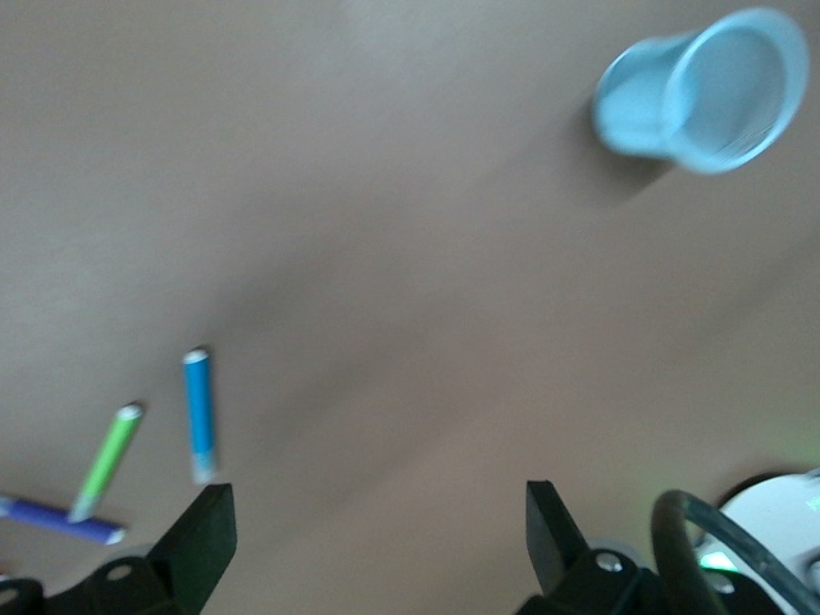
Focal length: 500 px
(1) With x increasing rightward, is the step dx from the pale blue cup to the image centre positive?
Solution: No
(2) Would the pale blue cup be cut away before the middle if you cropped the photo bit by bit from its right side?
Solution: Yes
